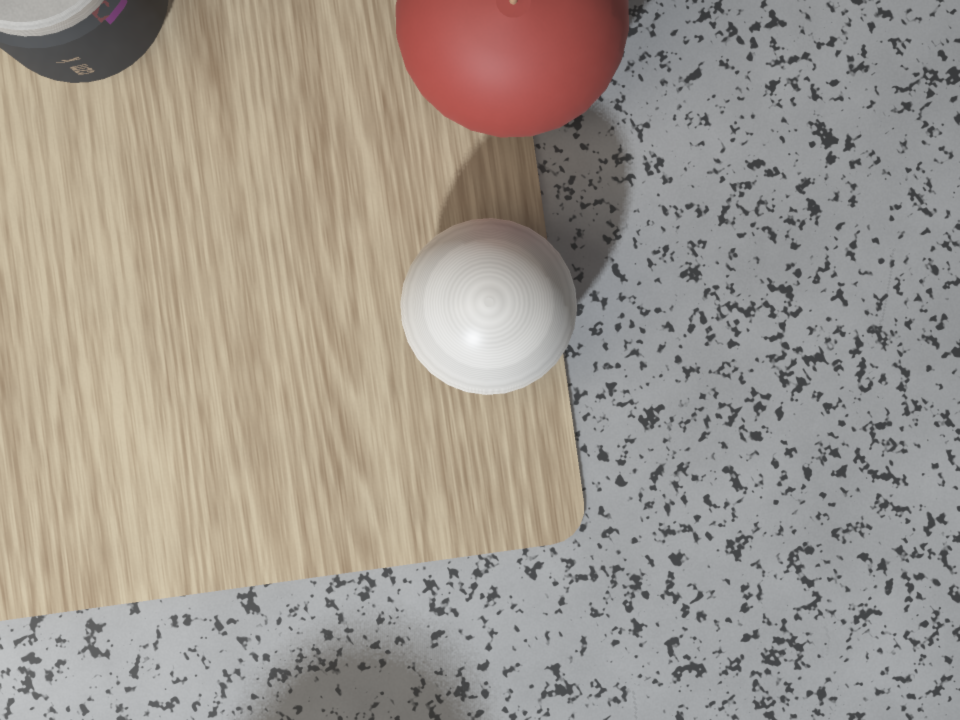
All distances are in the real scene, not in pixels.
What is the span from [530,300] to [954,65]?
0.174 metres

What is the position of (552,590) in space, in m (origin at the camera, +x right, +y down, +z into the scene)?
(0.024, 0.077, 0.758)

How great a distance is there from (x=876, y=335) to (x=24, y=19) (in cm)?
29.7

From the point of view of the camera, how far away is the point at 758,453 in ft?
2.489

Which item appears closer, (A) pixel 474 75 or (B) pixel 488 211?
(A) pixel 474 75

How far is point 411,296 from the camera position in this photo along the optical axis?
0.716 metres

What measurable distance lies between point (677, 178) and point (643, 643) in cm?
15.6

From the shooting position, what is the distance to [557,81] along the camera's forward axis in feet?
2.298

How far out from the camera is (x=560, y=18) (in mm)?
693

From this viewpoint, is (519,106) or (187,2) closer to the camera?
(519,106)

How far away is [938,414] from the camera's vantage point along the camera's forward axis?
75.9cm

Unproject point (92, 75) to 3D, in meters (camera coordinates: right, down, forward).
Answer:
(-0.127, -0.093, 0.743)

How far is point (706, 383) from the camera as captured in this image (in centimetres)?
75.9

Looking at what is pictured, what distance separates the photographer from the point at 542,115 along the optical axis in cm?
71.0

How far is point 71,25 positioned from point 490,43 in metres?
0.126

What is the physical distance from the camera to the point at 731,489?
75.8cm

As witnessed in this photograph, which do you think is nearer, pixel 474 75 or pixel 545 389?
pixel 474 75

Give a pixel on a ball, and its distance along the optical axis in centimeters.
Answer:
(488, 306), 70.1 centimeters
